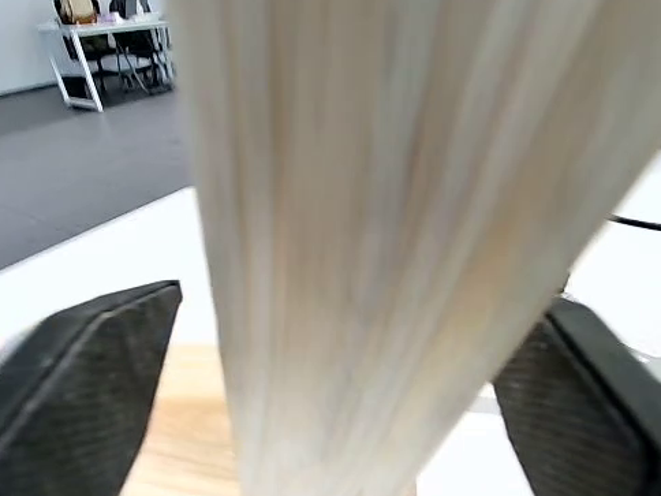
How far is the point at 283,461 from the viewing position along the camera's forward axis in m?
0.087

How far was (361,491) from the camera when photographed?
0.297ft

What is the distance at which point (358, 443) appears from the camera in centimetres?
7.9

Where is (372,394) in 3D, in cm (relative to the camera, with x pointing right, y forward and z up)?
(0.7, 7.0, -2.6)

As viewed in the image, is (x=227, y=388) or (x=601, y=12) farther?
(x=227, y=388)

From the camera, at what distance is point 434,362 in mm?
65

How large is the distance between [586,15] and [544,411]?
0.056 metres

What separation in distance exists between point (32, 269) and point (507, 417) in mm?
504

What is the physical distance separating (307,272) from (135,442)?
0.160 ft

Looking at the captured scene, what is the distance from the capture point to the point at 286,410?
7.7cm

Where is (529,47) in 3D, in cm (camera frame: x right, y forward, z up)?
(2.0, 4.3, 2.0)

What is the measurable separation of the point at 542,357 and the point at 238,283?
5.1cm

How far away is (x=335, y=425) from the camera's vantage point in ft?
0.251

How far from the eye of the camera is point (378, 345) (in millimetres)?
63

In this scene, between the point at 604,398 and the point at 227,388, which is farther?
the point at 227,388

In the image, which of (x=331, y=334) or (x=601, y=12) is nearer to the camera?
(x=601, y=12)

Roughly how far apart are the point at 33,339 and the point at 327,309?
0.148 feet

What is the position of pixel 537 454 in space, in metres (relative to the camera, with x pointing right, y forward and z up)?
(0.036, 0.067, -0.035)

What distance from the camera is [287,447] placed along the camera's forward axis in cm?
8.4

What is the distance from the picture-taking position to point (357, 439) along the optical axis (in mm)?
78
